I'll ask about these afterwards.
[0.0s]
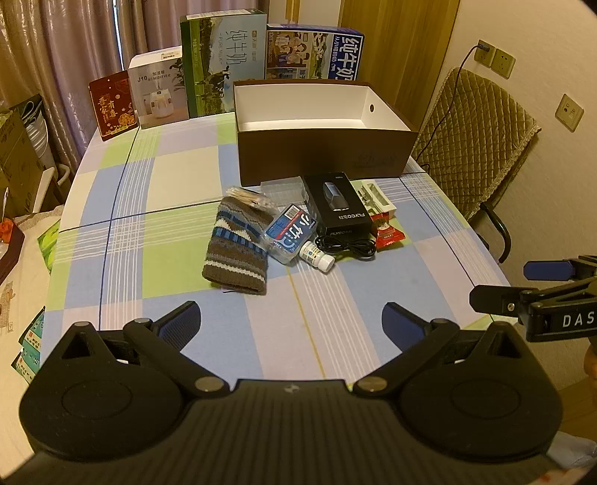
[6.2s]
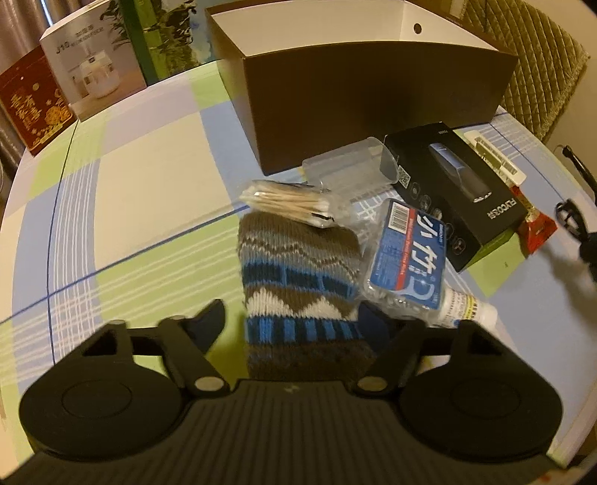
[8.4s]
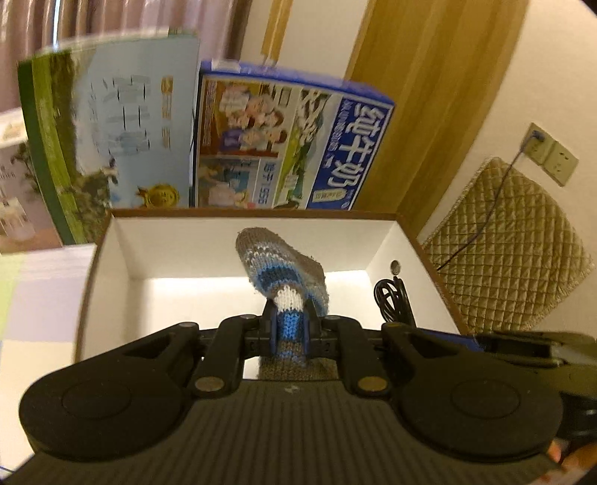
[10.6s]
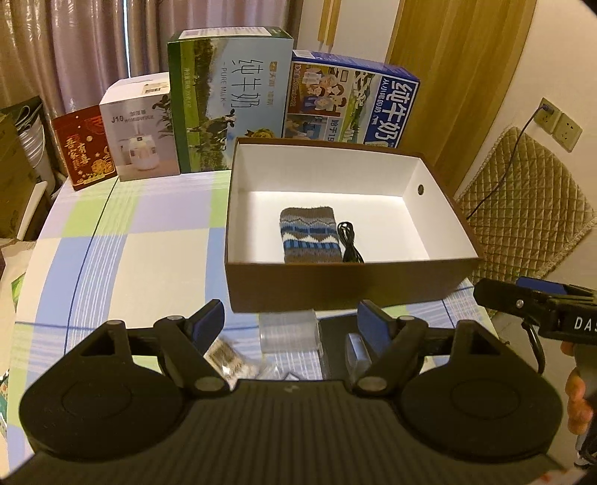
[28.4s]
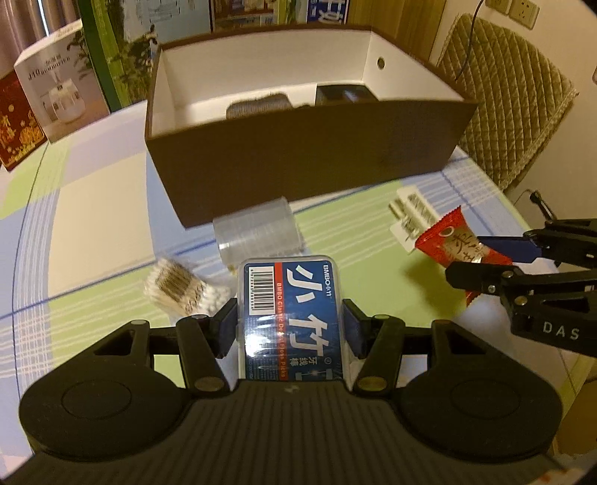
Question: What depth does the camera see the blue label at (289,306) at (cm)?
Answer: 13.5 cm.

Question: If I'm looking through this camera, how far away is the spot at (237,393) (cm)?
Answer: 5.7 cm.

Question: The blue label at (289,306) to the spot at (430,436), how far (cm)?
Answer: 10.0 cm.

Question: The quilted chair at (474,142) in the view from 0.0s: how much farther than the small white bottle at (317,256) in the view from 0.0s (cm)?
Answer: 39.6 cm.

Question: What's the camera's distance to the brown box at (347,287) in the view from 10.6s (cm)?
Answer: 32.4 cm.

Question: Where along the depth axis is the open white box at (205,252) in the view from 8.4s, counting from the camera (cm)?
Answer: 30.6 cm.

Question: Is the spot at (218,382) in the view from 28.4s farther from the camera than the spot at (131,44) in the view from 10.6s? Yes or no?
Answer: No.

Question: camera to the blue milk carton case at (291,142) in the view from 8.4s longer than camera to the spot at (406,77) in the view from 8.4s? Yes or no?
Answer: No.

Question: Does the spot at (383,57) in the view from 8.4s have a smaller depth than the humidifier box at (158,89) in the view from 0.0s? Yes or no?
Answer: Yes.

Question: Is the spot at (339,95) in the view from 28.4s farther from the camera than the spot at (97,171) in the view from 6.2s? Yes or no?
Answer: Yes.

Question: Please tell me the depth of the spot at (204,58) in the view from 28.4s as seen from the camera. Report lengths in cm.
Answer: 33.0 cm.

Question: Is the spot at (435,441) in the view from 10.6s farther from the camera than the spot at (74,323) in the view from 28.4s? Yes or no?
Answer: No.

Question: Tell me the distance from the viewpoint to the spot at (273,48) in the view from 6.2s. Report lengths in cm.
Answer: 35.9 cm.

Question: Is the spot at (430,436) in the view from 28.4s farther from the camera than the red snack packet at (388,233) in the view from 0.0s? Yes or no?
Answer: No.

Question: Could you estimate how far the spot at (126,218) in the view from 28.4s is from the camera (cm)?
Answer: 27.3 cm.

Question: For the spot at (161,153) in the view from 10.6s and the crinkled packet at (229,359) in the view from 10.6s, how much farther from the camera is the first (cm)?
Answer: 17.8 cm.

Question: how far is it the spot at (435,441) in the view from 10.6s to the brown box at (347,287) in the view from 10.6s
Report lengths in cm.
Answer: 29.0 cm.

